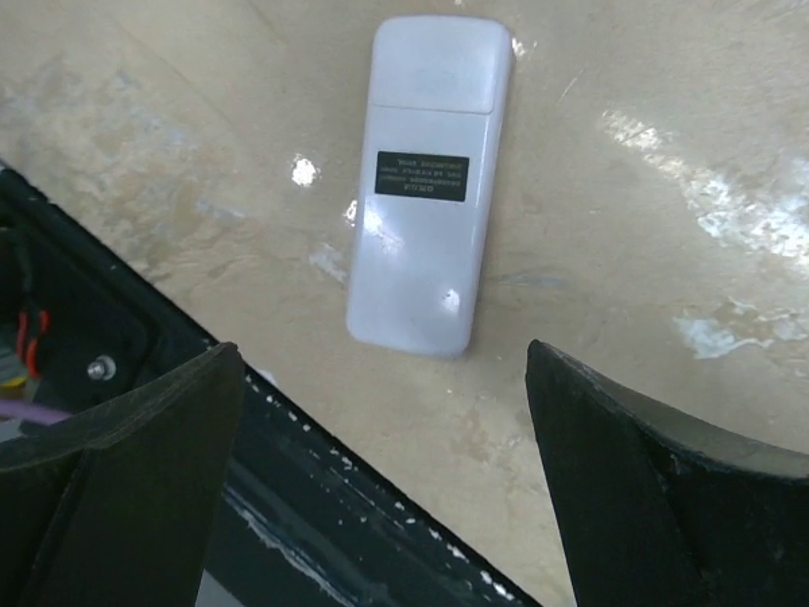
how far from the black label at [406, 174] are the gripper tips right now around 9 centimeters
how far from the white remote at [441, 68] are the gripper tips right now around 12 centimeters
